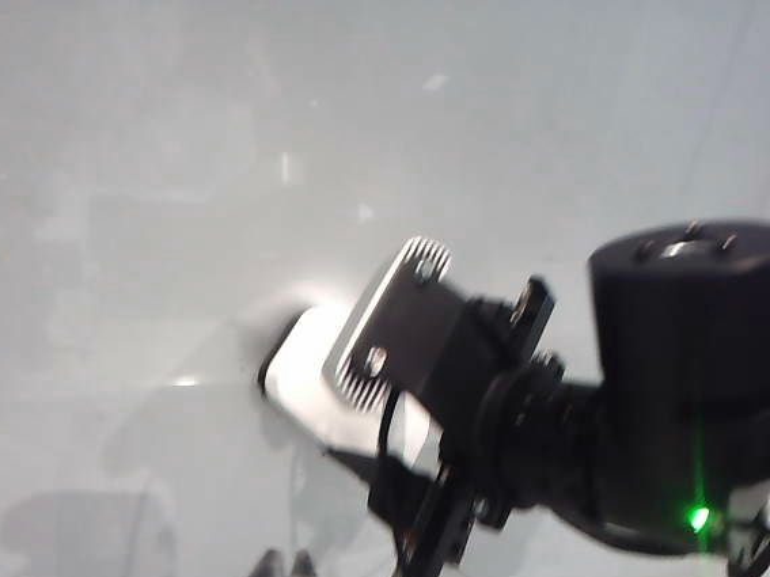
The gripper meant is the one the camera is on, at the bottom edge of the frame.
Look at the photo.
<question>Compute the depth of the board near (105, 204) in camera coordinates. [cm] Roughly is fine.</question>
<answer>28</answer>
<question>Find the left/right offset of the board near (105, 204) relative to the tips of the gripper. [cm] Roughly is fine.</question>
<answer>left 10</answer>
